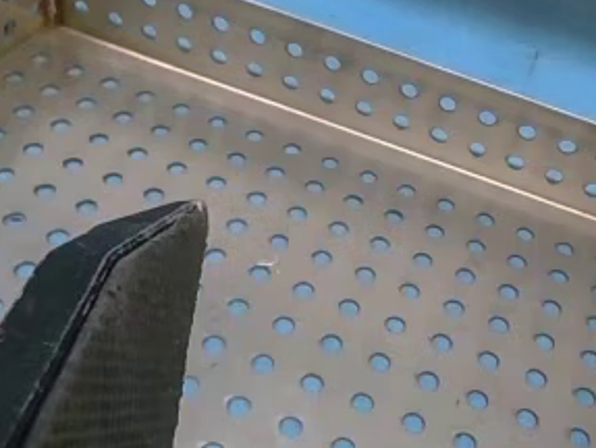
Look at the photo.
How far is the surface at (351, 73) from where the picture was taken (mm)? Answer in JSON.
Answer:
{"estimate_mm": 287}
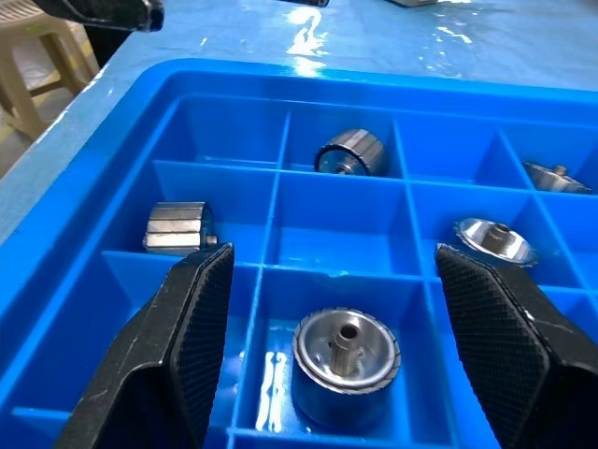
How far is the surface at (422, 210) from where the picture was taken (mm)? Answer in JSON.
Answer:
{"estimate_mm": 160}
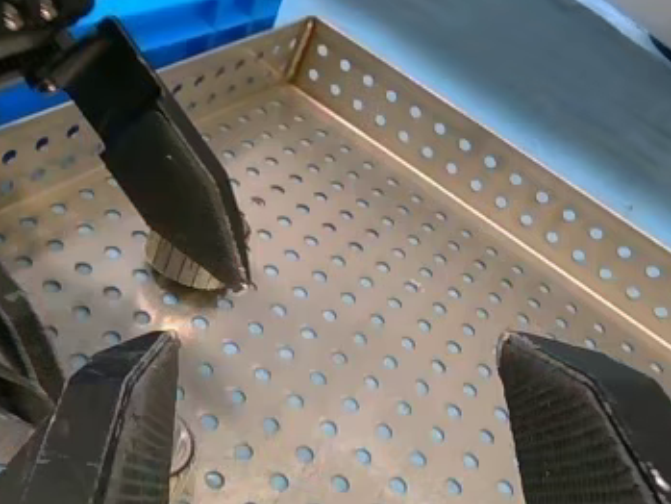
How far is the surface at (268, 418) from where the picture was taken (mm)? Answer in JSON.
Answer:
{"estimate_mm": 246}
